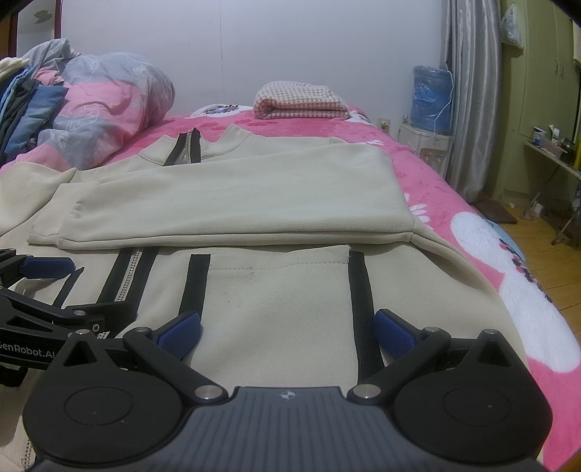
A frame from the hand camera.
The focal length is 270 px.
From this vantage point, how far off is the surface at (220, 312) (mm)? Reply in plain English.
The surface at (220, 312) lies at roughly 158 millimeters from the camera.

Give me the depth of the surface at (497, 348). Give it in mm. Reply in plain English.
The z-distance from the camera to the surface at (497, 348) is 66 millimeters.

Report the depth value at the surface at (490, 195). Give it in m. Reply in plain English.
In camera coordinates, the surface at (490, 195) has a depth of 1.381 meters.

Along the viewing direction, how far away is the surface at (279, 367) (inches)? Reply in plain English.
The surface at (279, 367) is at a depth of 5.0 inches.

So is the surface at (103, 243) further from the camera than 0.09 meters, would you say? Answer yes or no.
Yes

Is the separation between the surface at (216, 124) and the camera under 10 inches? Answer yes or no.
No

